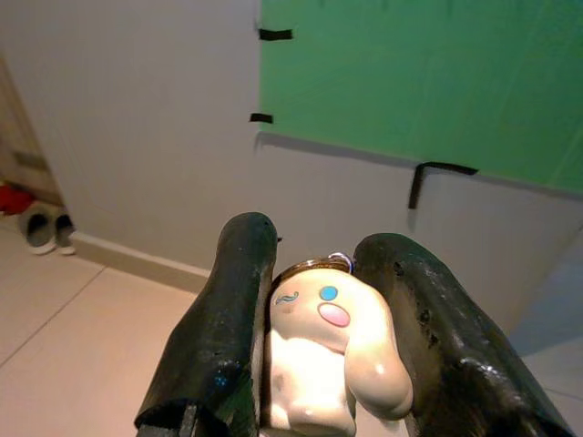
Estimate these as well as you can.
The actual distance between the surface at (214, 275) and the keys seen at (330, 350) is close to 1.1 inches.
From where the picture was taken, the keys seen at (330, 350) is about 2.9 inches away.
In the depth comparison of the surface at (488, 183) and the surface at (316, 329), the closer one is the surface at (316, 329).
For the surface at (529, 302) versus the surface at (48, 248), closer to the camera is the surface at (529, 302).
Seen from the camera, the surface at (127, 115) lies at a depth of 32.8 inches.
The surface at (214, 275) sits 3.0 inches from the camera.
